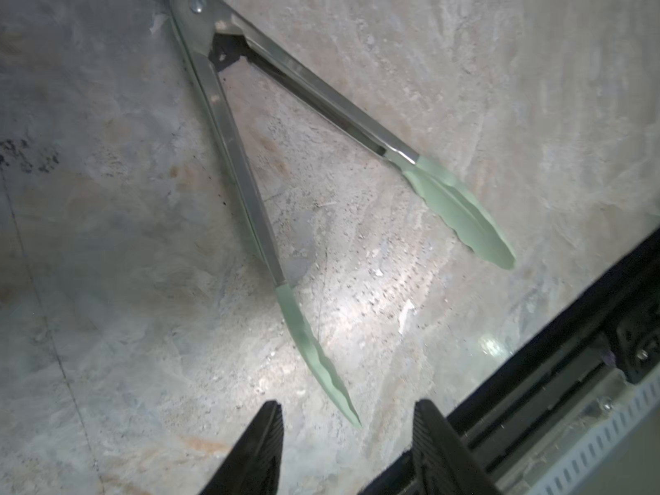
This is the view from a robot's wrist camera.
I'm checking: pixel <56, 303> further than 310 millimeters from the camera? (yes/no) no
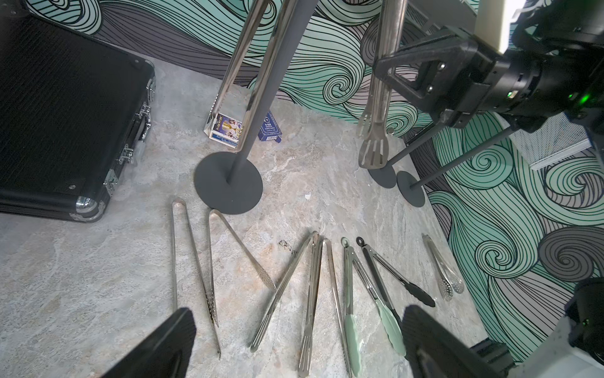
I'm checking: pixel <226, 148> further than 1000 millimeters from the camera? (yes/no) no
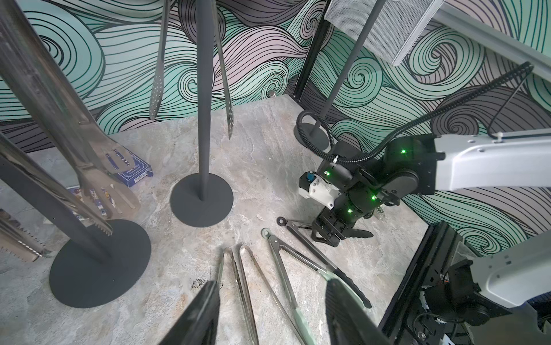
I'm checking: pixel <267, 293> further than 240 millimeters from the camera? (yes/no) yes
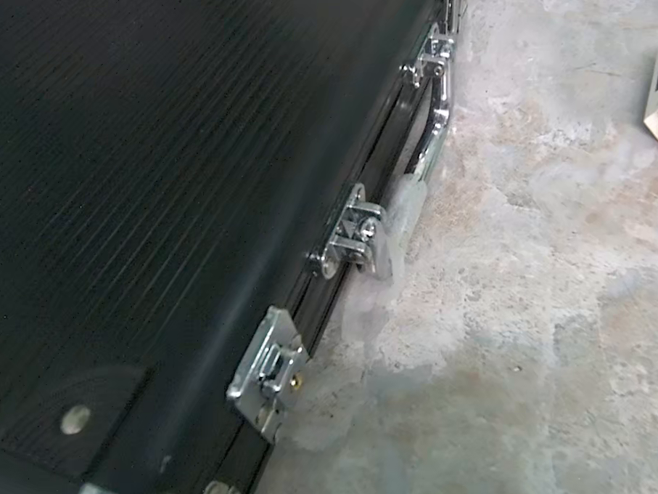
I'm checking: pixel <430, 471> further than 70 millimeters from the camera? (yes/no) yes
